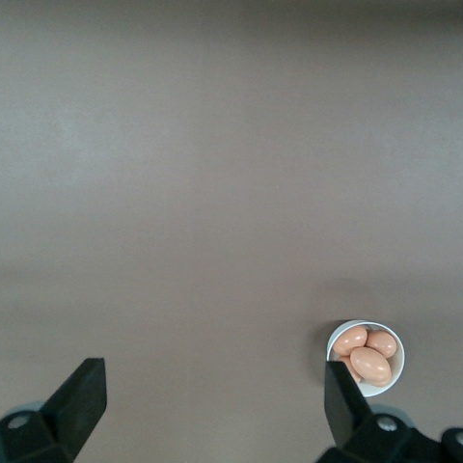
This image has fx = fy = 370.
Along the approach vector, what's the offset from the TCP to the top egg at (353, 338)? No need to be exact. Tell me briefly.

383 mm from the fingertips.

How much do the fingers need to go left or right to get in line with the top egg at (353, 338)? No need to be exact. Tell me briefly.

181 mm right, more or less.

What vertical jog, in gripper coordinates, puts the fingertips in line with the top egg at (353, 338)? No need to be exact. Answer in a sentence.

You'd move 144 mm down.

